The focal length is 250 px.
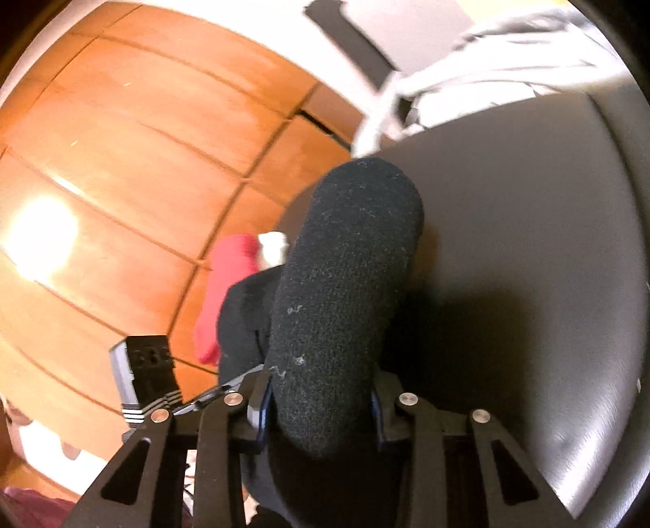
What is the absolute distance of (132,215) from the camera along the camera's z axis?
704mm

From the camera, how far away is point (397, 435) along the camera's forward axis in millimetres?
64

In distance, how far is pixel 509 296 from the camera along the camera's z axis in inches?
5.57

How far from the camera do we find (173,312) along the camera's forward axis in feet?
2.651

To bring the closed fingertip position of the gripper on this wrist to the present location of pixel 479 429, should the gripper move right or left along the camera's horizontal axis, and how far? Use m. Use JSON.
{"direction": "right", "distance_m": 0.051}

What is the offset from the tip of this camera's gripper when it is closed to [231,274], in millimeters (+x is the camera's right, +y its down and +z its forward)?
(-161, -51, 312)

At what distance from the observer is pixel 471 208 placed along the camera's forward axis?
0.201 m

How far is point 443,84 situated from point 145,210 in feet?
3.407

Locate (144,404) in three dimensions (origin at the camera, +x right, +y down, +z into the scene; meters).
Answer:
(-0.161, 0.113, 0.169)

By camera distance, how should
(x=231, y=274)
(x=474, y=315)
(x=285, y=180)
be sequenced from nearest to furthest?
(x=474, y=315), (x=231, y=274), (x=285, y=180)

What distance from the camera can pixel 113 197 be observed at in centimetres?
65.4

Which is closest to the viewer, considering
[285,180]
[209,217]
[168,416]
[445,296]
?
[168,416]

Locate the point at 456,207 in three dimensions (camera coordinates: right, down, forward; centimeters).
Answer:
(13.9, -7.6, 21.8)

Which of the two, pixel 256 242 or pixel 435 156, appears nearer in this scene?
pixel 435 156

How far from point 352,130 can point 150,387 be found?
133.3 centimetres

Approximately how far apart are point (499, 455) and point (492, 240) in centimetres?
17.5

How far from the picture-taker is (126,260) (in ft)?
2.317

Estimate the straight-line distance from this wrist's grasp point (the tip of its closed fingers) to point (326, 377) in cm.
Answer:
4.7

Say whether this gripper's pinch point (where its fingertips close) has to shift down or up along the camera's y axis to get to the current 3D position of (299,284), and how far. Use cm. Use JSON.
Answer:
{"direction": "up", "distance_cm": 3.6}

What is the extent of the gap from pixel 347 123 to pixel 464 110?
0.856 meters

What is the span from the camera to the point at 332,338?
0.087m

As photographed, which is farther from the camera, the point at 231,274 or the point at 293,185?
the point at 293,185

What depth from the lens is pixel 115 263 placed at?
2.242ft

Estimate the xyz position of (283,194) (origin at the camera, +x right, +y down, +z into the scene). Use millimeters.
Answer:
(-148, -368, 995)

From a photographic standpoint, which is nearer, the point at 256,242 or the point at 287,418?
the point at 287,418

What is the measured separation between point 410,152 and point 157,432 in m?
0.418
